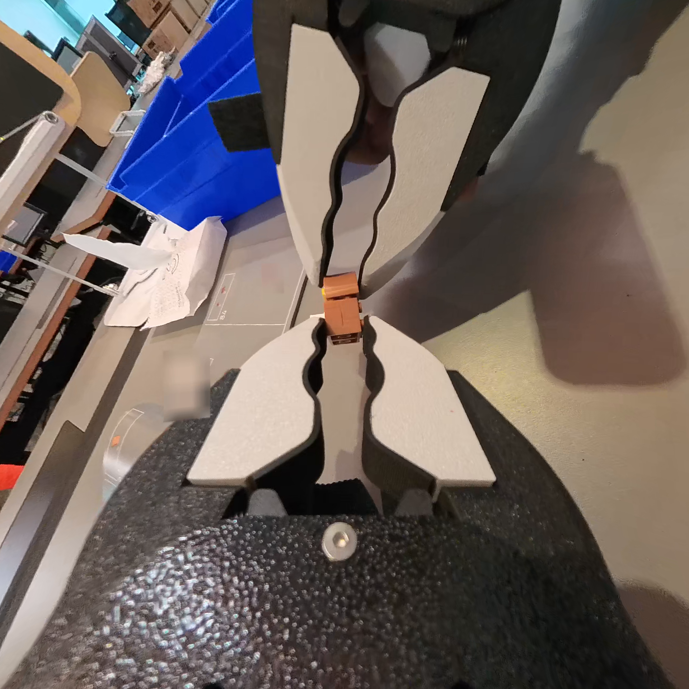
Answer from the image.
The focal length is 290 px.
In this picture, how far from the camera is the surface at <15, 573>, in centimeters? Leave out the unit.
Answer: 31.7
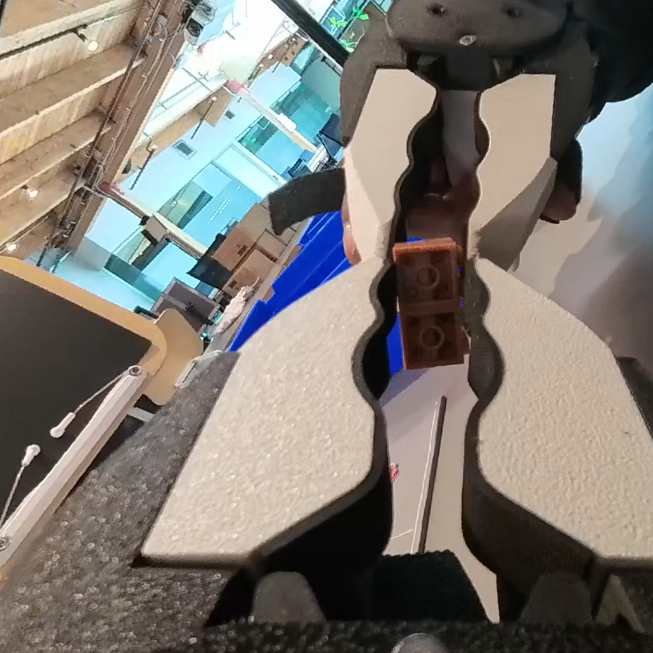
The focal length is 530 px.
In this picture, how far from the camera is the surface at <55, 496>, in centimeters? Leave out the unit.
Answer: 56.4
